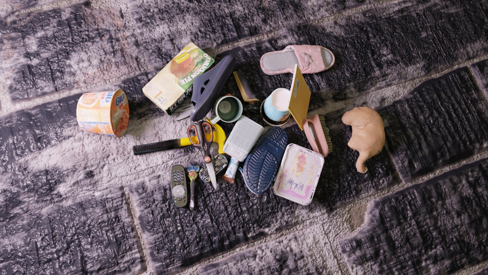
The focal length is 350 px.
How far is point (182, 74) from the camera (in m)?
1.141
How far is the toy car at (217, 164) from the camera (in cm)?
113.7
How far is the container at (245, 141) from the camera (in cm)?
112.5
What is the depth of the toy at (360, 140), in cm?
119.2
